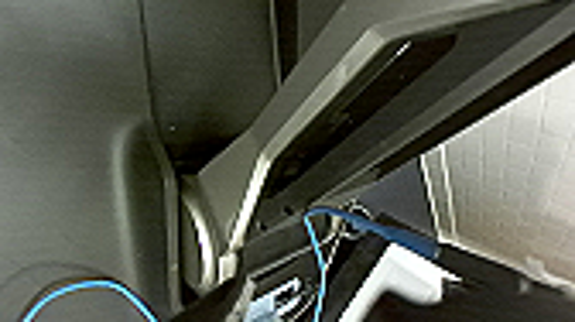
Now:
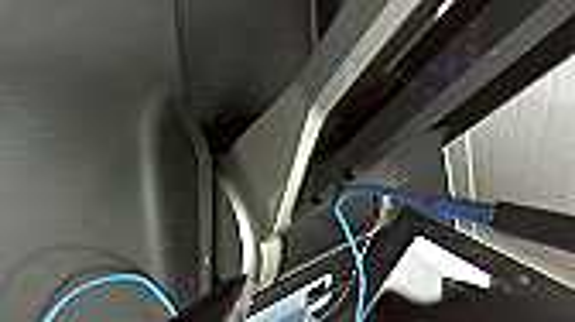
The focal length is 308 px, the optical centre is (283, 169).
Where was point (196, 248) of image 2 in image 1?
[165, 256]
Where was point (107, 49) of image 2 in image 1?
[83, 87]
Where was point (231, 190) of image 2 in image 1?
[193, 207]
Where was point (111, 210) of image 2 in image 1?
[86, 225]
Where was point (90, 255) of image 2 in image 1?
[67, 265]
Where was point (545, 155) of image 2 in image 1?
[512, 164]
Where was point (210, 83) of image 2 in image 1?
[179, 110]
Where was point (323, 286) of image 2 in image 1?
[292, 289]
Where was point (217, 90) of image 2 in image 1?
[186, 116]
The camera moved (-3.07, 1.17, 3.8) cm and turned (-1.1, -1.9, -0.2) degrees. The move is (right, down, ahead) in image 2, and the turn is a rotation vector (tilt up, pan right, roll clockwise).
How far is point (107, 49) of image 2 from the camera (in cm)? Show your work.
Same point in image 1: (83, 87)
Lens distortion: small
With the camera's turn undone = (83, 87) rotated by (1.1, 1.9, 0.2) degrees = (97, 82)
Disparity in y = 82 − 49 = 33 px
Pixels from centre = 82 − 169 = -87 px
Depth = (focal length × move down − pixels from centre × move ahead) / disparity = (308 × 1.17 − (-87) × 3.8) / 33 = (360.36 − (-330.6)) / 33 = 690.96 / 33 = 20.9 cm
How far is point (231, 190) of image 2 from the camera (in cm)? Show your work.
Same point in image 1: (193, 207)
Lens distortion: small
With the camera's turn undone = (193, 207) rotated by (1.1, 1.9, 0.2) degrees = (204, 200)
Disparity in x = 204 − 231 = -27 px
Pixels from centre = 204 − 283 = -79 px
Depth = (focal length × move right − pixels from centre × move ahead) / disparity = (308 × (-3.07) − (-79) × 3.8) / (-27) = (-945.56 − (-300.2)) / (-27) = -645.36 / (-27) = 23.9 cm
